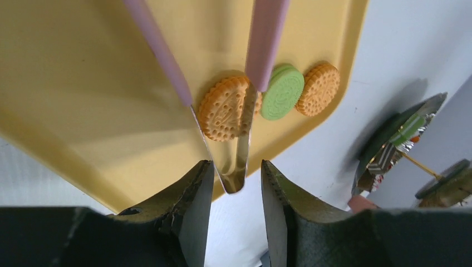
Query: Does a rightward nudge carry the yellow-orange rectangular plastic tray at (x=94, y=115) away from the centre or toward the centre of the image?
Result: Toward the centre.
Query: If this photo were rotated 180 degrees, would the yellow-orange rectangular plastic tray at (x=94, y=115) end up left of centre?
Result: No.
